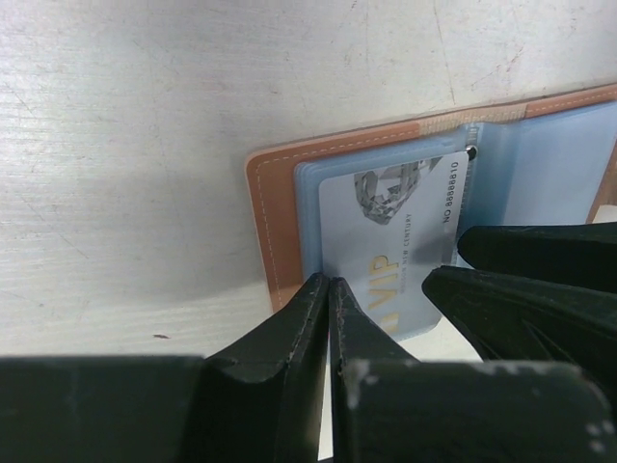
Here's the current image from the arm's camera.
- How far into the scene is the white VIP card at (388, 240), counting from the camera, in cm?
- 15.3 cm.
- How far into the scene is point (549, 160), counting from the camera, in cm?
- 15.7 cm.
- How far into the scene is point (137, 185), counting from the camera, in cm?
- 12.4 cm.
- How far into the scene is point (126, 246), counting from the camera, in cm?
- 13.4 cm.
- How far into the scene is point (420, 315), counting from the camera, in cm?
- 18.2 cm.
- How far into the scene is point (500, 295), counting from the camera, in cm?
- 11.9 cm.
